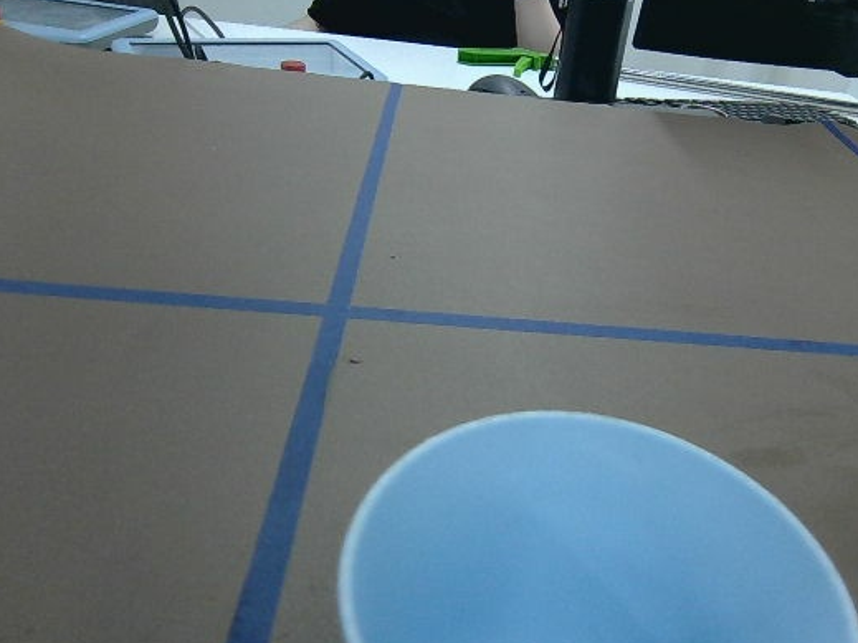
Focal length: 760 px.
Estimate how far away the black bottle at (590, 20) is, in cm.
79.7
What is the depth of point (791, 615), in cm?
12.9
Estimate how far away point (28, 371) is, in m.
0.275
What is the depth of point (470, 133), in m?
0.580
